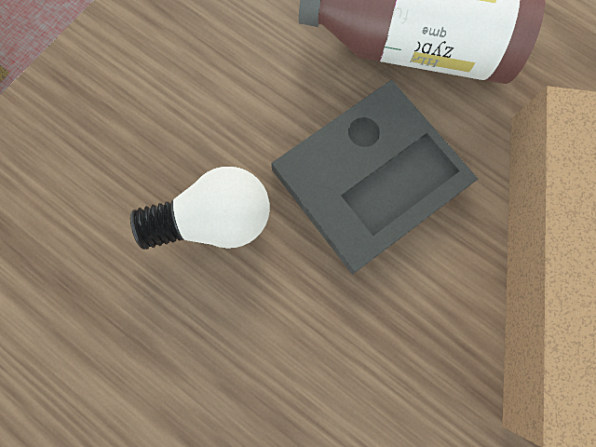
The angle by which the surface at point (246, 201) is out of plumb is 58°.
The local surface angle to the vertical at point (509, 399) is 0°.
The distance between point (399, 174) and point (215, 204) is 12 cm.
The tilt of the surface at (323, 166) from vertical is 90°.
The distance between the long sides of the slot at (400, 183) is 3 cm.
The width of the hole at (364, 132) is 2 cm.
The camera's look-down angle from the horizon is 78°.
